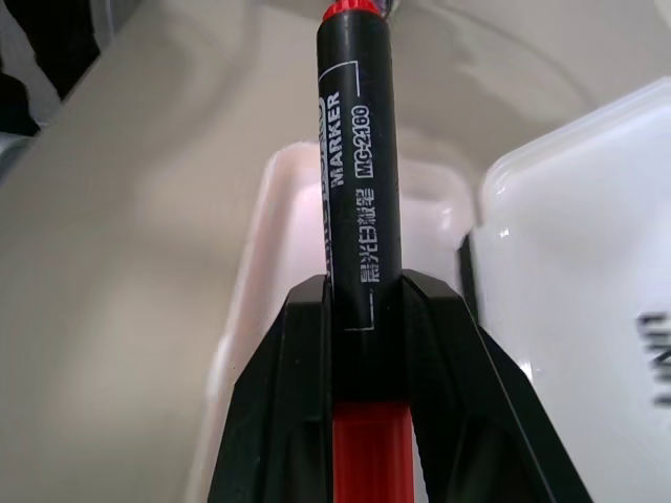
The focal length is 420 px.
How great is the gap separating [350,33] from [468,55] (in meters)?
0.211

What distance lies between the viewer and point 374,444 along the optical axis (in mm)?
84

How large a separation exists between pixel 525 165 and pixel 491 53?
134mm

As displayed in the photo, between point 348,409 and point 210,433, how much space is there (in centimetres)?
7.0

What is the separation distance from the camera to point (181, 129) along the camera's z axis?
0.681 ft

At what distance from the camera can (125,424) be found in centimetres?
13.2

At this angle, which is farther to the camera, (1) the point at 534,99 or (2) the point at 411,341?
(1) the point at 534,99

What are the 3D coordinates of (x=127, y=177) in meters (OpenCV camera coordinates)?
(-0.092, -0.034, 0.187)

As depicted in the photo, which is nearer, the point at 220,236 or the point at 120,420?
the point at 120,420

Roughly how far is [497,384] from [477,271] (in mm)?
113

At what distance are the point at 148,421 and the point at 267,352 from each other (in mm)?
90

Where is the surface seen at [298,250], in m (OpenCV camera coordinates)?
(-0.013, 0.000, 0.175)

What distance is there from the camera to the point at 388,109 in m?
0.093

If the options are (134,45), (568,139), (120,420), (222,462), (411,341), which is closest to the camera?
(222,462)

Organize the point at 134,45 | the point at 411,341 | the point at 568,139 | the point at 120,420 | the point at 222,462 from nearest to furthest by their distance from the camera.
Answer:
the point at 222,462 → the point at 411,341 → the point at 120,420 → the point at 568,139 → the point at 134,45

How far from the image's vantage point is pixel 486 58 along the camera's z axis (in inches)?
10.56

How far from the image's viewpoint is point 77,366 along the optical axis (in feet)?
0.464

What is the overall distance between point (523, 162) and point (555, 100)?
111mm

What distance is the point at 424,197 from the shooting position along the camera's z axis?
195 mm

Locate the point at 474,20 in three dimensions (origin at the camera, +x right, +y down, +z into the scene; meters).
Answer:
(0.102, -0.164, 0.290)

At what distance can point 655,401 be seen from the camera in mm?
109

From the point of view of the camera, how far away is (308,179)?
0.649ft

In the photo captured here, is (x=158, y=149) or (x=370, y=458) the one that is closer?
(x=370, y=458)
